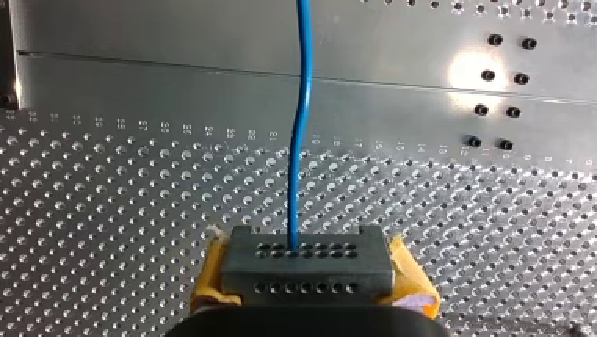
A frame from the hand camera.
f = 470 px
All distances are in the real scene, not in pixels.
[INFO] pixel x=517, y=149–pixel x=7, y=311 distance: 0.539 m
[INFO] range to pixel x=301, y=185: 0.454 m
[INFO] depth of pixel x=54, y=74: 0.425 m
[INFO] pixel x=483, y=105 depth value: 0.430 m
[INFO] pixel x=86, y=112 camera distance: 0.434 m
